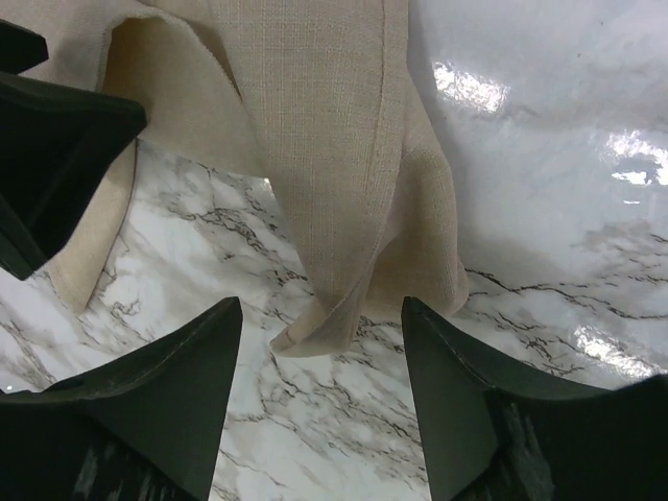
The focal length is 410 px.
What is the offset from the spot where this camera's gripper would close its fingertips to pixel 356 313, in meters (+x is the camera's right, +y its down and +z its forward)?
(0.014, 0.004, 0.010)

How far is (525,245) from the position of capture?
0.157 m

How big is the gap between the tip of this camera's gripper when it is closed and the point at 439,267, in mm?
48

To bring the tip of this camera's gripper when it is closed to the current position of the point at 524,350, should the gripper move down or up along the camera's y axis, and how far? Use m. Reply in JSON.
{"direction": "down", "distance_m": 0.020}

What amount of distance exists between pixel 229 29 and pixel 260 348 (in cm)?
16.2

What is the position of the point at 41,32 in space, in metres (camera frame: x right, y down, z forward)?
(-0.141, -0.105, 0.193)

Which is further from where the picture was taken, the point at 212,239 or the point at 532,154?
the point at 212,239

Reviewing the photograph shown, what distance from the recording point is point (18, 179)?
0.132 meters

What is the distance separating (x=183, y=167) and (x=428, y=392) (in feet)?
0.581

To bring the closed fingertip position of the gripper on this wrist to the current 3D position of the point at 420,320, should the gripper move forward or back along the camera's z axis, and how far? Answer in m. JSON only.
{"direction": "back", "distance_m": 0.028}

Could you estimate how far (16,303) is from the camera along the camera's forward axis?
34.9 centimetres

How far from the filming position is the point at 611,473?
4.3 centimetres

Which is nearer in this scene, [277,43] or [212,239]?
[277,43]

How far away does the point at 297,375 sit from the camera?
0.226 metres

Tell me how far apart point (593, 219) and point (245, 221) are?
0.155 meters

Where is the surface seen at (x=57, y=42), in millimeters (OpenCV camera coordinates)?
(-131, -99, 190)

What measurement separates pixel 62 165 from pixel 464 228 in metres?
0.152

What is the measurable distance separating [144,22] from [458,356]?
0.538ft

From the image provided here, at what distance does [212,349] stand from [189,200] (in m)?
0.134

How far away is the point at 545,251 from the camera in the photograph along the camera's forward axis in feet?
0.507

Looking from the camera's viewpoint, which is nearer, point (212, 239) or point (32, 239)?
point (32, 239)

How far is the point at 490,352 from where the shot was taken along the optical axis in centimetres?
9.3

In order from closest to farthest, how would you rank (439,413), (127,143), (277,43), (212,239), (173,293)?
(439,413), (277,43), (127,143), (212,239), (173,293)

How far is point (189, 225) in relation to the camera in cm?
23.3

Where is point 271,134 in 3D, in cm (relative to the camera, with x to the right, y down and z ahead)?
(-2.3, -4.1, 14.3)

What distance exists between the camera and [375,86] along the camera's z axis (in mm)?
135

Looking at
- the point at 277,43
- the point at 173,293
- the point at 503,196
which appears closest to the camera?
the point at 277,43
